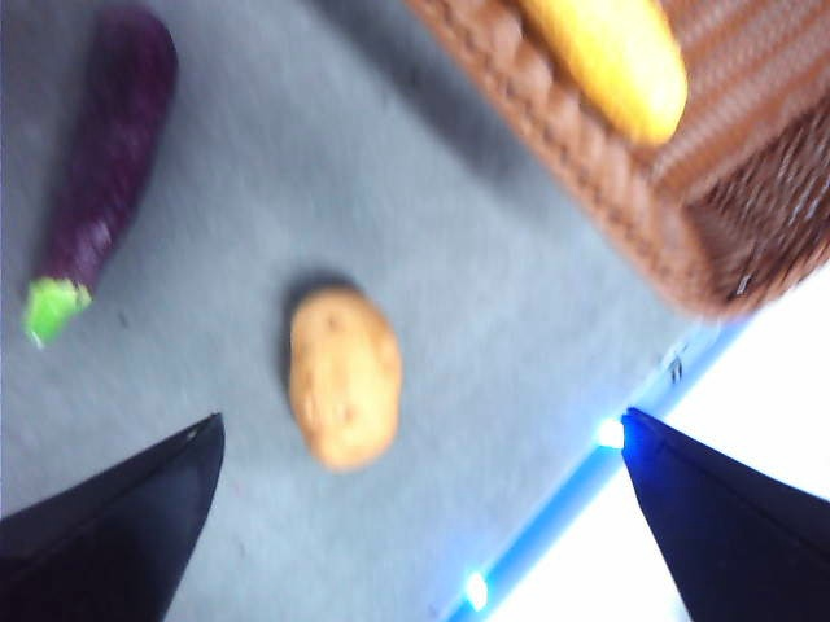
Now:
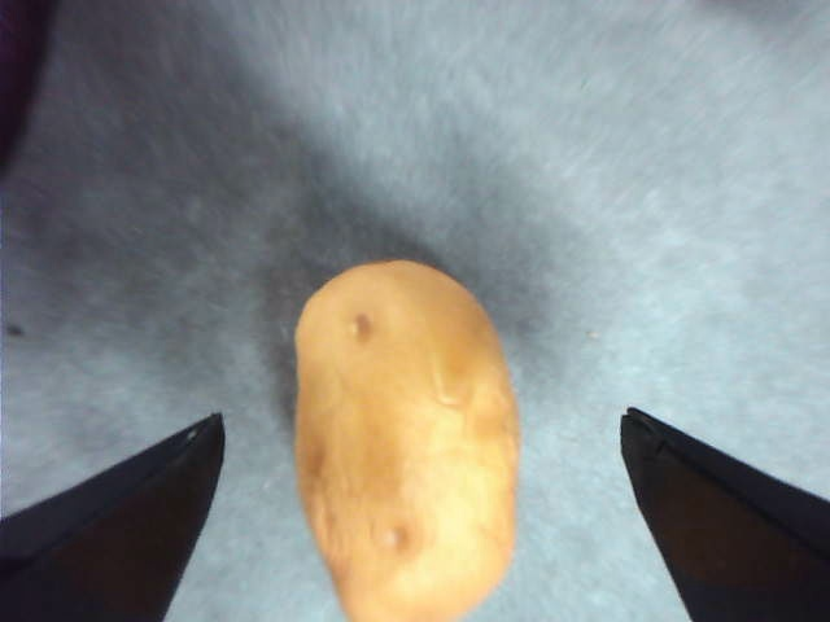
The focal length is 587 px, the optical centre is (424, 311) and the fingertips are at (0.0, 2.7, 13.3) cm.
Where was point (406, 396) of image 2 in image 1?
[352, 352]
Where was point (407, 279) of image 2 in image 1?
[353, 303]
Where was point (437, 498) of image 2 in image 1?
[364, 396]
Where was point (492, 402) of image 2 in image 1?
[390, 357]
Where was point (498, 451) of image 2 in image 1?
[392, 379]
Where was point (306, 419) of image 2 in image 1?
[302, 366]
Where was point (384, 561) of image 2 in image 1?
[339, 424]
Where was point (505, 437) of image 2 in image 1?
[395, 373]
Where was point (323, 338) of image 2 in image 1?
[312, 329]
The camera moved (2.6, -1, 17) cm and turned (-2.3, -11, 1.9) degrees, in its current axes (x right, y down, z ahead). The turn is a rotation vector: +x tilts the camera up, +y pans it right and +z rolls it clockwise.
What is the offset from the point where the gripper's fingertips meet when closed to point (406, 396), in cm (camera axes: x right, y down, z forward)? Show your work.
Same point in image 1: (352, 352)
Lens distortion: small
Corrected for the turn = (352, 352) rotated by (2.3, 11, -1.9) degrees = (466, 329)
Shift in y = 329 - 396 = -67 px
Pixels from centre = 329 - 311 = 18 px
Depth = (focal length * move down - pixels from centre * move ahead) / shift = (587 * (-1) - 18 * 17) / (-67) = (-587 - 306) / (-67) = -893 / (-67) = 13.3 cm
Right of the camera = (x - centre x) * depth / focal length = (406 - 424) * 13.3 / 587 = -0.4 cm
Down from the camera = (y - centre y) * depth / focal length = (396 - 311) * 13.3 / 587 = 1.9 cm
Offset = (right, down, depth) - fingertips = (-0.4, 1.9, 13.3) - (0.0, 2.7, 13.3) = (-0.4, -0.8, 0.0) cm
Between the fingers? yes
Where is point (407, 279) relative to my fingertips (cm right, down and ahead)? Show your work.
Same point in image 1: (353, 303)
Lens distortion: small
Corrected for the turn = (353, 303) rotated by (2.3, 11, -1.9) degrees = (465, 280)
Shift in x = 465 - 407 = 58 px
Pixels from centre = 465 - 424 = 41 px
Depth = (focal length * move right - pixels from centre * move ahead) / shift = (587 * 2.6 - 41 * 17) / 58 = (1526.2 - 697) / 58 = 829.2 / 58 = 14.3 cm
Right of the camera = (x - centre x) * depth / focal length = (407 - 424) * 14.3 / 587 = -0.4 cm
Down from the camera = (y - centre y) * depth / focal length = (279 - 311) * 14.3 / 587 = -0.8 cm
Offset = (right, down, depth) - fingertips = (-0.4, -0.8, 14.3) - (0.0, 2.7, 13.3) = (-0.4, -3.5, 1.0) cm
Between the fingers? no
